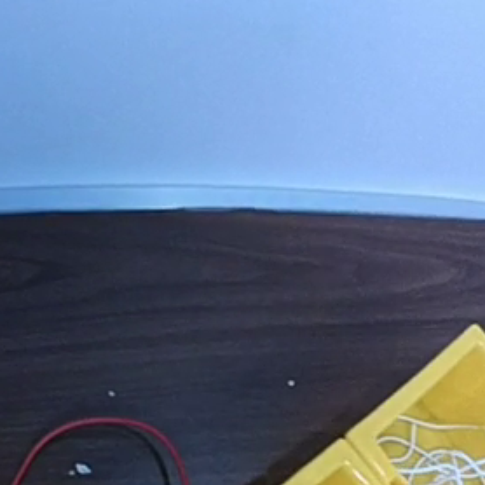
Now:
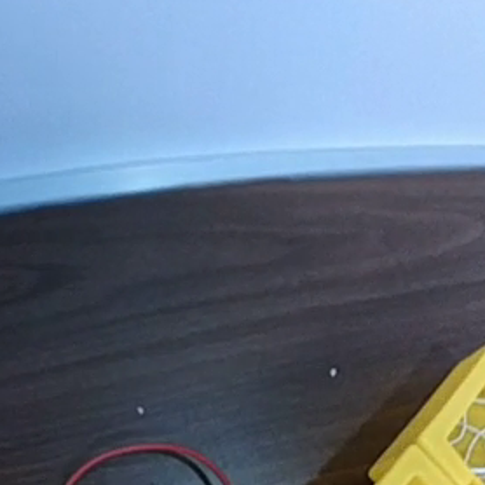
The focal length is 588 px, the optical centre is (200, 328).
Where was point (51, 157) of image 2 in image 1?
[63, 171]
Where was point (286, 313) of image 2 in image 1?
[255, 326]
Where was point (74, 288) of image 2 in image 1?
[67, 284]
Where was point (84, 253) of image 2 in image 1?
[81, 255]
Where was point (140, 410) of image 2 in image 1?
[111, 394]
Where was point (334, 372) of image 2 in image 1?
[292, 383]
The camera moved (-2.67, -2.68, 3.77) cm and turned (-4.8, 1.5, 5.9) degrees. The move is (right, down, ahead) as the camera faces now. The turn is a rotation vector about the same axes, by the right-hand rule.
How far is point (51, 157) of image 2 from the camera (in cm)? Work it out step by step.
Match in image 1: (63, 171)
Lens distortion: too large to triangulate
Depth ≈ 34.7 cm
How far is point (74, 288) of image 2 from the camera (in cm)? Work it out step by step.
Match in image 1: (67, 284)
Lens distortion: small
Corrected for the turn = (67, 284) rotated by (4.8, -1.5, -5.9) degrees = (43, 249)
Shift in y = 249 - 288 = -39 px
Pixels from centre = 249 - 328 = -79 px
Depth = (focal length × move down - pixels from centre × move ahead) / shift = (588 × (-2.68) - (-79) × 3.77) / (-39) = (-1575.84 - (-297.83)) / (-39) = -1278.01 / (-39) = 32.8 cm
